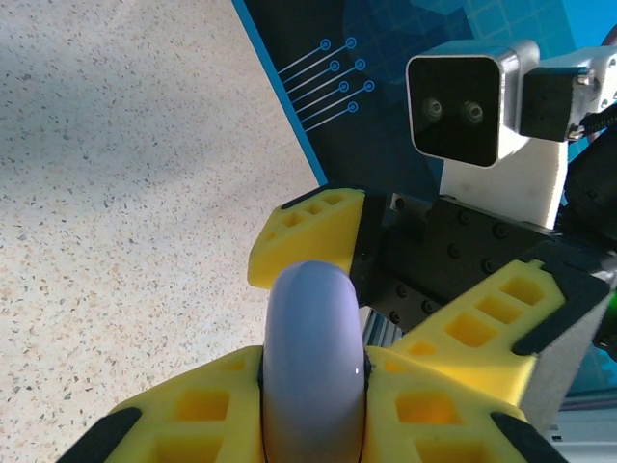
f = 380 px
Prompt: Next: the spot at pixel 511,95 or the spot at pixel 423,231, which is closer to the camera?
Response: The spot at pixel 511,95.

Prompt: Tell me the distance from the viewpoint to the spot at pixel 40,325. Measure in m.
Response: 0.210 metres.

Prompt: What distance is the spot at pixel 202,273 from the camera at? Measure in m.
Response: 0.333 metres.

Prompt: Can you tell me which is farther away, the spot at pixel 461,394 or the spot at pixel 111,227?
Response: The spot at pixel 111,227.

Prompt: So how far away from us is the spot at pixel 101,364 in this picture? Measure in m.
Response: 0.232 metres.

